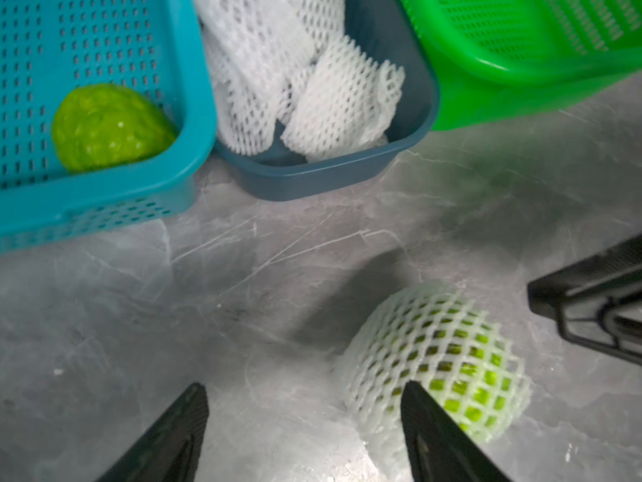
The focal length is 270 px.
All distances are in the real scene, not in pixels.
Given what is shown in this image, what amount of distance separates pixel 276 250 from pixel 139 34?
23.0cm

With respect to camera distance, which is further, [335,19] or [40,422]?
[335,19]

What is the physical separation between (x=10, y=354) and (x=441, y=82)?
0.344 meters

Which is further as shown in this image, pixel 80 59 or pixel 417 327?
pixel 80 59

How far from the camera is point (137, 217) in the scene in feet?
0.598

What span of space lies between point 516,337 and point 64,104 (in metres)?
0.345

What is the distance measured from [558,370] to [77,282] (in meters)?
0.371

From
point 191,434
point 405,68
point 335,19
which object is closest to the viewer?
point 191,434

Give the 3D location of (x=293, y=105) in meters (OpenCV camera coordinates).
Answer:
(-0.023, -0.103, 0.220)

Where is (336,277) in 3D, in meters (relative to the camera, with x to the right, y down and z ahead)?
(0.011, 0.027, 0.213)

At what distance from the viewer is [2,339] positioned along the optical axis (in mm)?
168

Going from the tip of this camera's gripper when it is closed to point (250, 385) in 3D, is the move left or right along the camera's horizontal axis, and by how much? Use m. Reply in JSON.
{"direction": "left", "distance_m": 0.045}

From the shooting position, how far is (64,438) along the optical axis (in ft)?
0.524

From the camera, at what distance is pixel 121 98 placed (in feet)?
0.512

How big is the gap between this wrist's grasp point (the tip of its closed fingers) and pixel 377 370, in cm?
6.6

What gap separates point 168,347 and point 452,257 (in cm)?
23.0

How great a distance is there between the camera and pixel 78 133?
0.145 metres

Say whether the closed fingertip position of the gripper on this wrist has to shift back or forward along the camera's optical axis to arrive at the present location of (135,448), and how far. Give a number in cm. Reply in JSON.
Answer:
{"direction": "back", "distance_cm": 2.7}

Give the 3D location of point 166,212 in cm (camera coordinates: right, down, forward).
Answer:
(-11.2, -1.9, 19.0)

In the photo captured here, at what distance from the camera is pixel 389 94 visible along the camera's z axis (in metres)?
0.207

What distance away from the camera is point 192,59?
0.400 feet

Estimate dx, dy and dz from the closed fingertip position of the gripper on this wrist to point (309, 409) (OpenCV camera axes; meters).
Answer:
(-0.004, 0.058, 0.090)

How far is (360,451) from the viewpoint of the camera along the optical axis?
18.3 cm

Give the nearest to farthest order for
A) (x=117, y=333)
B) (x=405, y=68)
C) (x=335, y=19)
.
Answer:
(x=117, y=333) < (x=405, y=68) < (x=335, y=19)

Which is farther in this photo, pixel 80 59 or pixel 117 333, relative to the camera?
pixel 80 59

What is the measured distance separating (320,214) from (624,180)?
31.7 centimetres

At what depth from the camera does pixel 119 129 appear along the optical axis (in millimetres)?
150
